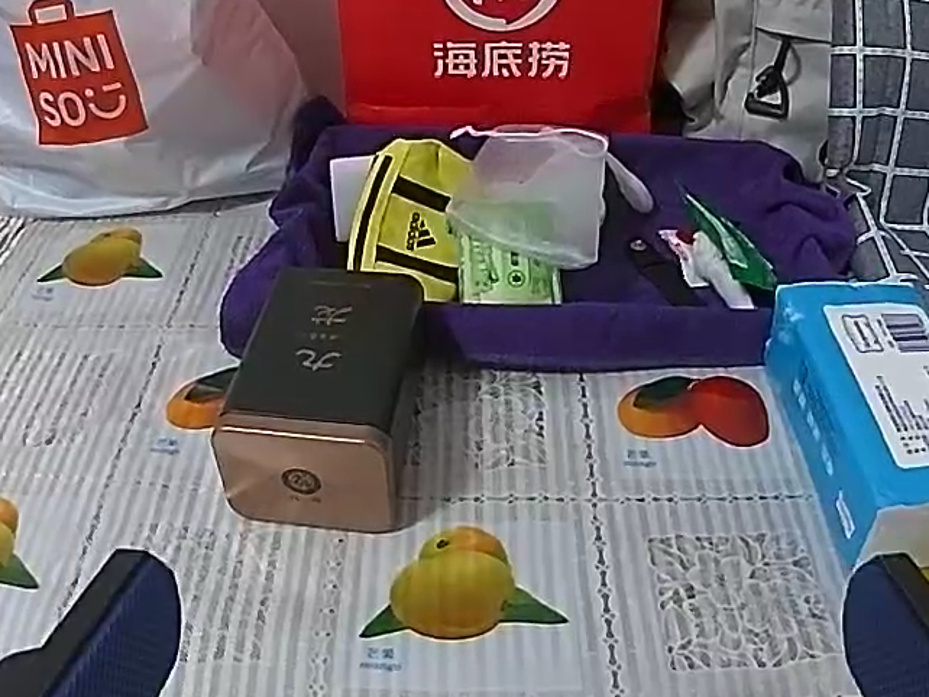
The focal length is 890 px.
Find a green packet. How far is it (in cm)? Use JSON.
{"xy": [508, 271], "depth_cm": 50.3}
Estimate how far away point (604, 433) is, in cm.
46.5
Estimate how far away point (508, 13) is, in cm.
59.3
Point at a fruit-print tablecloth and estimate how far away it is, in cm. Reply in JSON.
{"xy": [497, 673], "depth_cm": 35.2}
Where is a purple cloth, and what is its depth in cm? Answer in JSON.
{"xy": [598, 313], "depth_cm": 48.4}
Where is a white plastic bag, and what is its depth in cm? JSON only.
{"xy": [93, 6], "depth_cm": 47.7}
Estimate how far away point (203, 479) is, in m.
0.429
